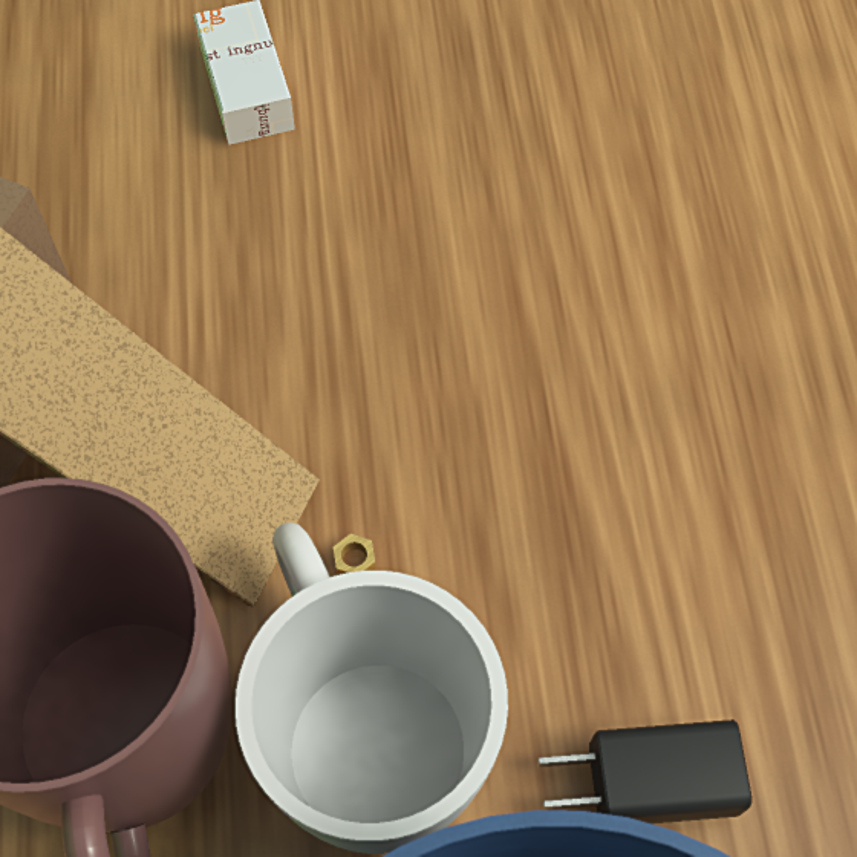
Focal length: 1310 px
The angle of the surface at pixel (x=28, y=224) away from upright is 0°.
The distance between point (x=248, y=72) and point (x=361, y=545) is 19.1cm.
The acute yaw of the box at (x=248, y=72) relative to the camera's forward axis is 18°.
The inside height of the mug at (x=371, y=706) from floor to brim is 6.3cm.
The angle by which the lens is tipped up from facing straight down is 26°.
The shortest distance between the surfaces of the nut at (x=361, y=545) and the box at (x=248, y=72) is 17.0cm.
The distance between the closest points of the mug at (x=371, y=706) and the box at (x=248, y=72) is 17.7cm.
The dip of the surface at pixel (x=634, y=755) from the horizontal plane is 0°.
